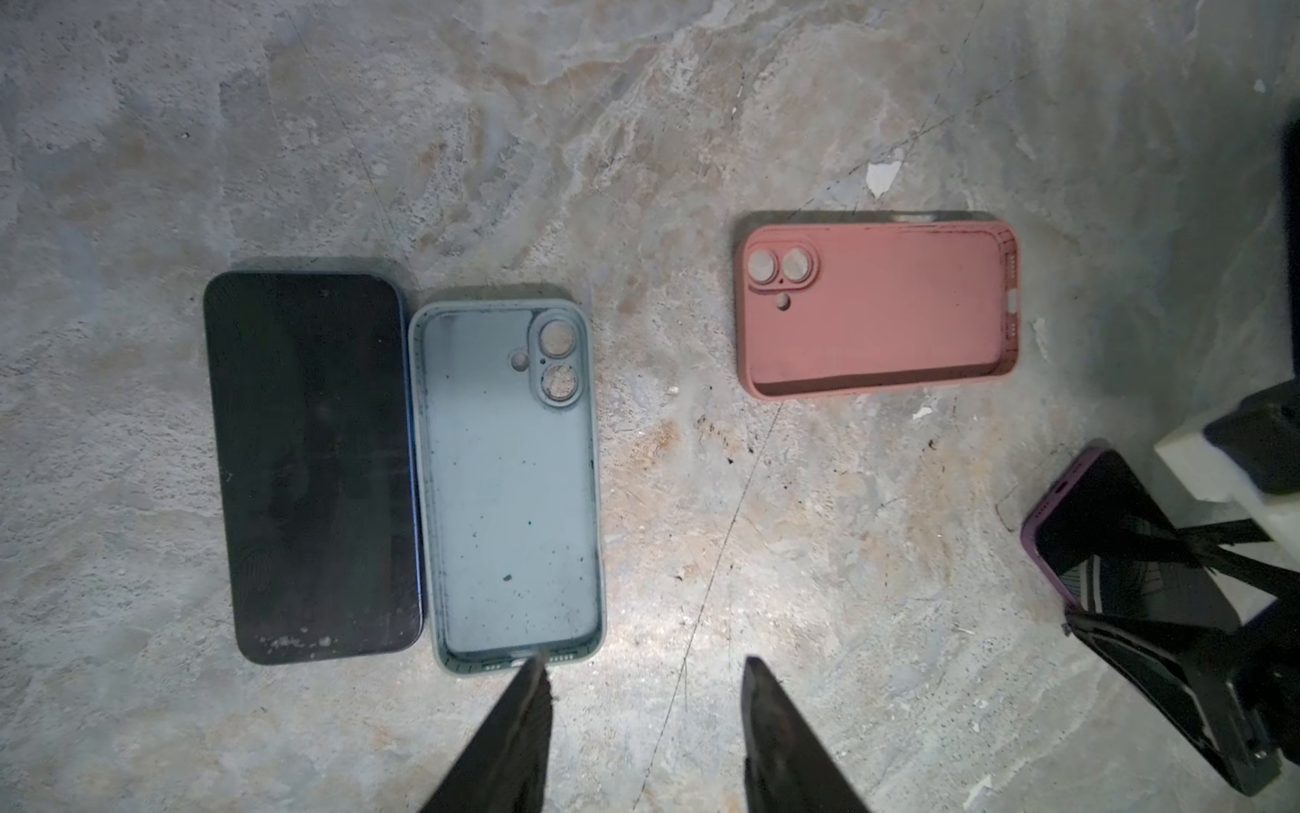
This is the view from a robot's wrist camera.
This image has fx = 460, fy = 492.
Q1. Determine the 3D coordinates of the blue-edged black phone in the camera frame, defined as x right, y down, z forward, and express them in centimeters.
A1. (-13.0, 1.7, 18.2)

